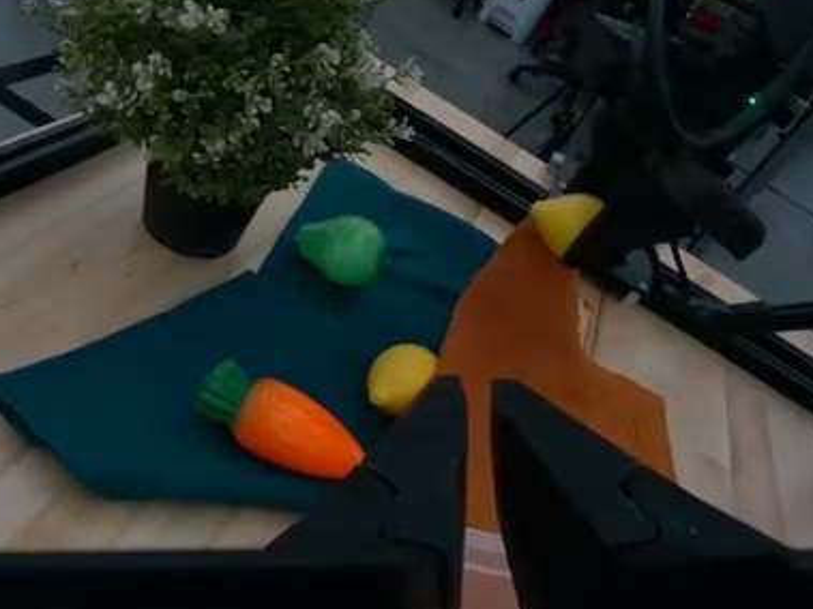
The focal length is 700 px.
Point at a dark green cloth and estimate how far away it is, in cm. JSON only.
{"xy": [95, 404], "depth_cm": 33.2}
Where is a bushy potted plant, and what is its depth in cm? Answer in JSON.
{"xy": [224, 67], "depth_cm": 33.6}
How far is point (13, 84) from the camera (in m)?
2.033
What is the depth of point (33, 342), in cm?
35.5
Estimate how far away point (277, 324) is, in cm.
43.0
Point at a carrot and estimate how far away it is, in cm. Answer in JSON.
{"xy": [286, 427], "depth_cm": 34.4}
